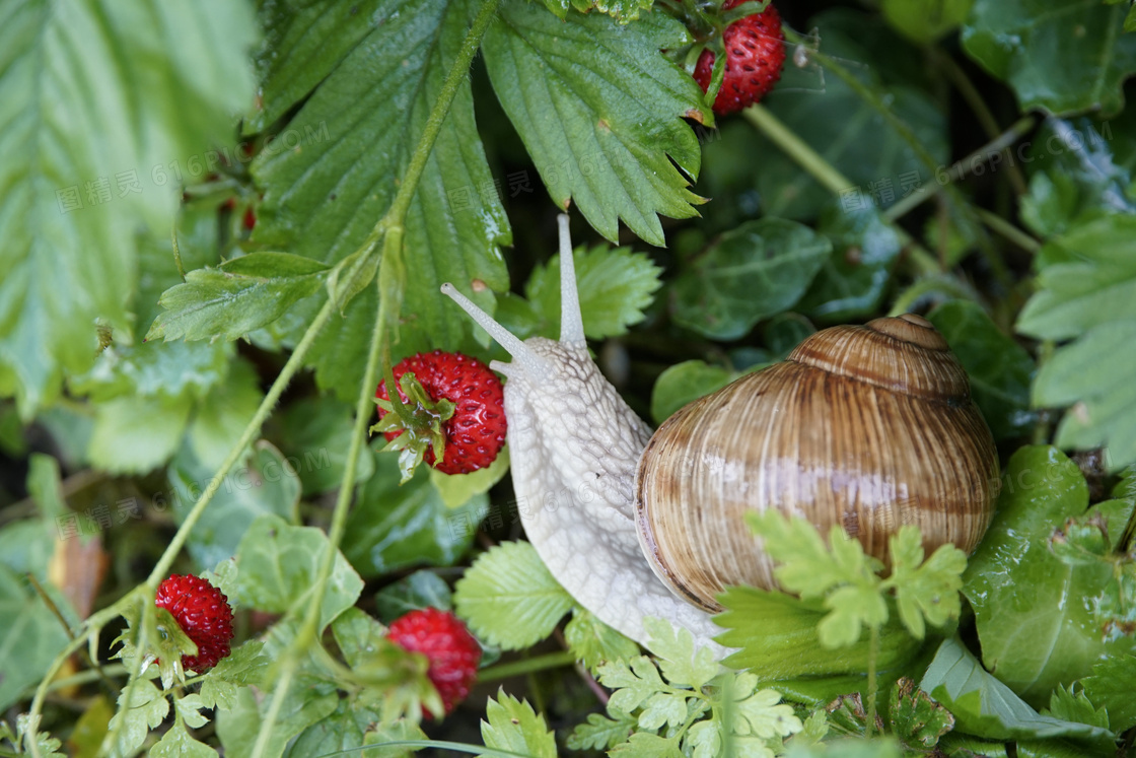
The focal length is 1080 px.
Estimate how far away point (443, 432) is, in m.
0.120
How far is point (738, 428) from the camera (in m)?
0.111
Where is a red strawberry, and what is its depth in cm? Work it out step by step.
Pixel: (444, 413)
Edges: (381, 383), (503, 441)
Apparent size = sqrt((503 - 381)^2 + (441 - 383)^2) = 135 px
Real size: about 1.5 cm
Distance from the camera = focal length * real size / apparent size = 1080 * 1.5 / 135 = 12.0 cm
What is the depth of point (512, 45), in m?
0.123
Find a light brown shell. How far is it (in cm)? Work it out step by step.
Pixel: (820, 455)
Edges: (639, 517), (976, 407)
Apparent size = sqrt((976 - 639)^2 + (517 - 407)^2) = 354 px
Real size: about 3.6 cm
Distance from the camera = focal length * real size / apparent size = 1080 * 3.6 / 354 = 11.0 cm
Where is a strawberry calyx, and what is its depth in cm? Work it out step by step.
Pixel: (413, 422)
Edges: (407, 371), (414, 474)
Apparent size = sqrt((414 - 407)^2 + (474 - 371)^2) = 103 px
Real size: about 1.1 cm
Distance from the camera = focal length * real size / apparent size = 1080 * 1.1 / 103 = 11.5 cm
